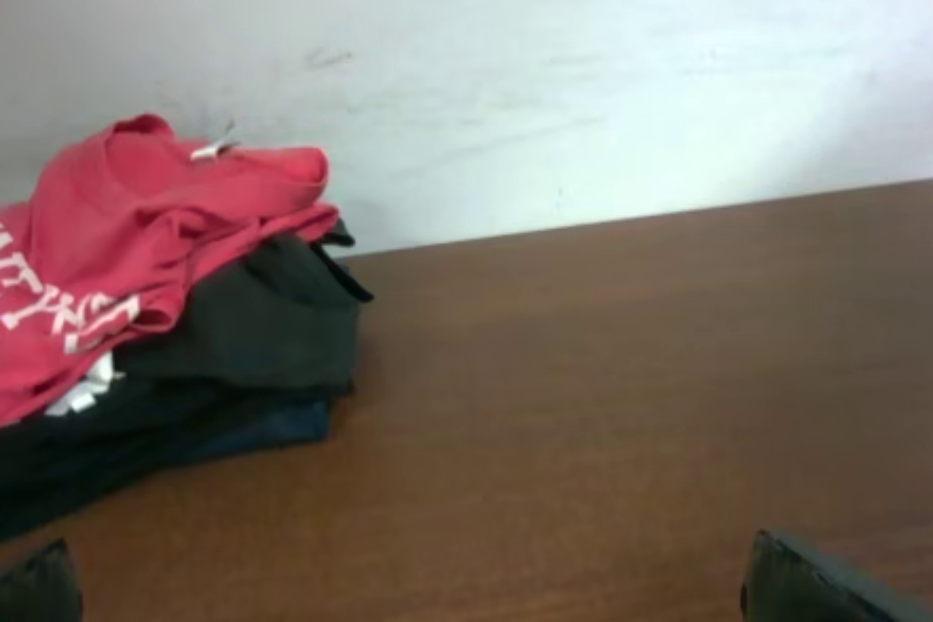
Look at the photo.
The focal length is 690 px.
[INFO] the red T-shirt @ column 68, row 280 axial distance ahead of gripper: 0.286 metres
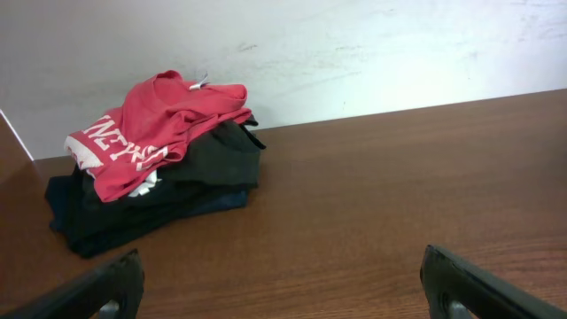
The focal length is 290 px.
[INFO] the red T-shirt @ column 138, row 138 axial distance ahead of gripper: 0.287 metres
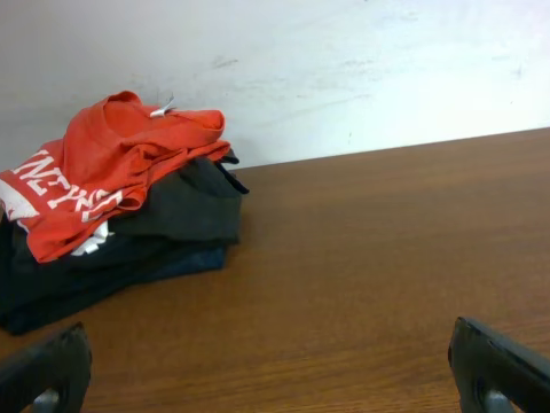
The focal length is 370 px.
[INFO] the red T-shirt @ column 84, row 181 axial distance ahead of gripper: 0.284 metres
